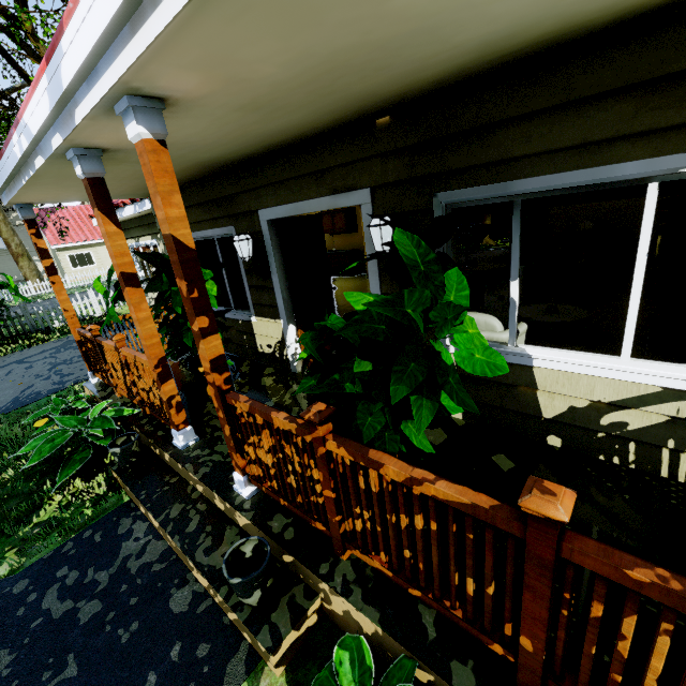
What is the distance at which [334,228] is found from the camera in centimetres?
1191

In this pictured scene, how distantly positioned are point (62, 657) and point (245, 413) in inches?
78.9

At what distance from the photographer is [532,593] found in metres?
1.29

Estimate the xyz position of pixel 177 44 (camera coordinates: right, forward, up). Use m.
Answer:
(-0.68, 1.42, 1.23)

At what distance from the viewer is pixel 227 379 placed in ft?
8.32

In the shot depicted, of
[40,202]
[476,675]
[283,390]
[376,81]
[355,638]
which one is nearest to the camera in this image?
[476,675]

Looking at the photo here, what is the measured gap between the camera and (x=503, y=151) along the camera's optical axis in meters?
2.39

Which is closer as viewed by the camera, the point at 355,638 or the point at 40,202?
the point at 355,638

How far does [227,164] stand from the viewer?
4.12 meters

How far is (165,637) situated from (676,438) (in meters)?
3.70

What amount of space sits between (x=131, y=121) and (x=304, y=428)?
6.47 ft

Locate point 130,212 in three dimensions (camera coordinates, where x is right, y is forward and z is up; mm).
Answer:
(-4904, 7906, 3002)

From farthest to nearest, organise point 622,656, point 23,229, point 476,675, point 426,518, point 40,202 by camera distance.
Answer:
point 23,229 → point 40,202 → point 426,518 → point 476,675 → point 622,656

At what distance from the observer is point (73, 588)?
275 cm

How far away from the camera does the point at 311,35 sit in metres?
1.50

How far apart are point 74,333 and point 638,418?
7.07m

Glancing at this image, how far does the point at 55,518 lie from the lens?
11.6 ft

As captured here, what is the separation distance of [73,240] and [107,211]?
119 feet

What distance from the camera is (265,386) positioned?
15.4 ft

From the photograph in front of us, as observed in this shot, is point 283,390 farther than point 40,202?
No

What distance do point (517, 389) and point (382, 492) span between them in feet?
4.72

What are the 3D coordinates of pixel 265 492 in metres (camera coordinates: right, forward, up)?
(-0.60, 2.67, -1.16)

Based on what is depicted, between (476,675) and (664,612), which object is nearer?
(664,612)
